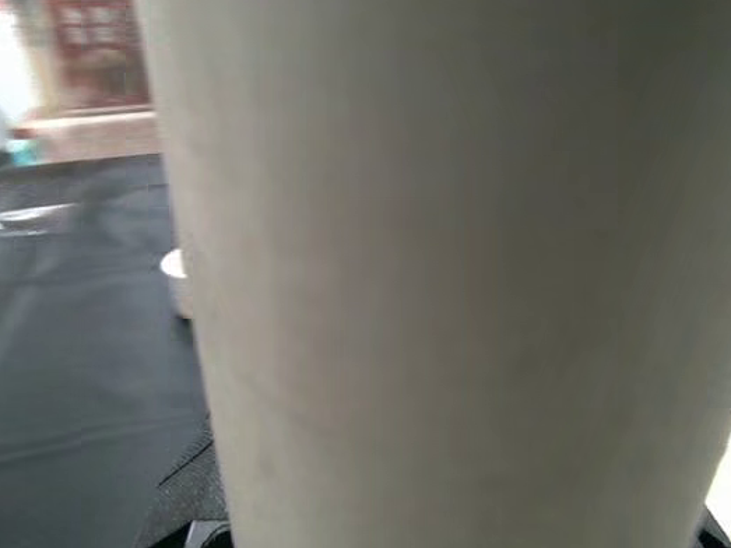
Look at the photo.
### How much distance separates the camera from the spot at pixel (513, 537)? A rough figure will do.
2 inches

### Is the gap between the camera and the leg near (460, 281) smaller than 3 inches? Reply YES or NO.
YES

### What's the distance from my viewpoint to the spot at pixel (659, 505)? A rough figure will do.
2 inches

